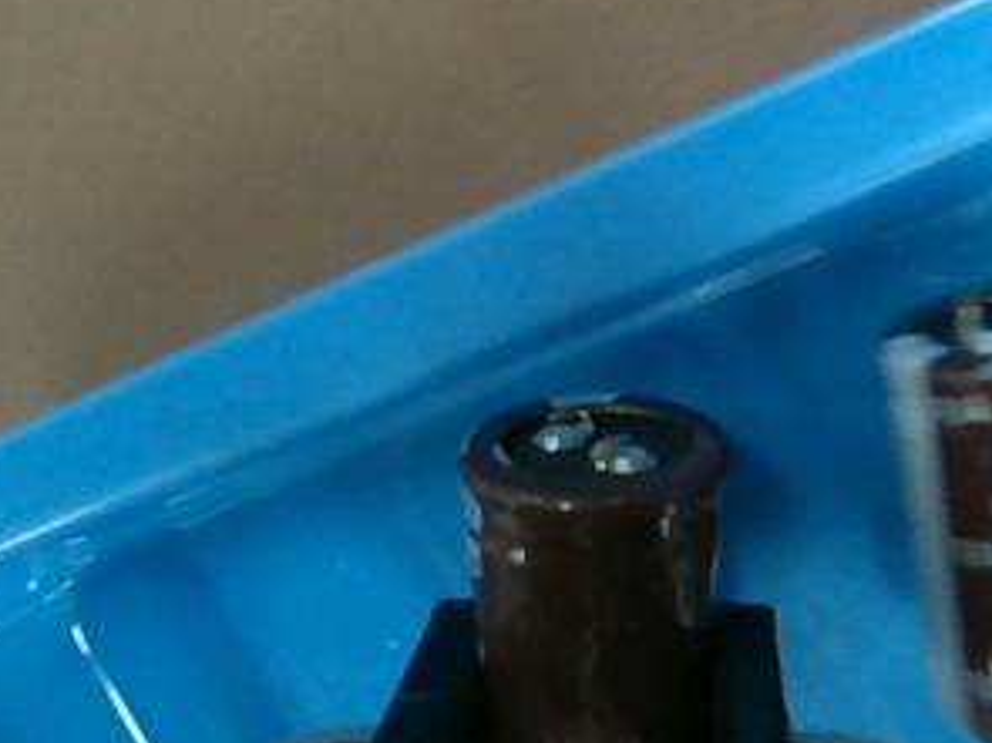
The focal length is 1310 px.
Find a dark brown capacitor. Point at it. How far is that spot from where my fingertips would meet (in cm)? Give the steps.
Where the fingertips would meet: pixel (601, 725), depth ≈ 16.4 cm
Dark brown capacitor: pixel (596, 522), depth ≈ 12.9 cm
Ahead = object depth - fingertip depth = 12.9 - 16.4 = -3.5 cm
Right of the fingertips ≈ 0.2 cm
Down from the fingertips ≈ -3.4 cm
Total distance = √(ahead² + right² + down²) = √((-3.5)² + 0.2² + (-3.4)²) = 4.9 cm
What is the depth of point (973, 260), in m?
0.16
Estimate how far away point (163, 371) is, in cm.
14.4
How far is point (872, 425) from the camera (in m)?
0.16
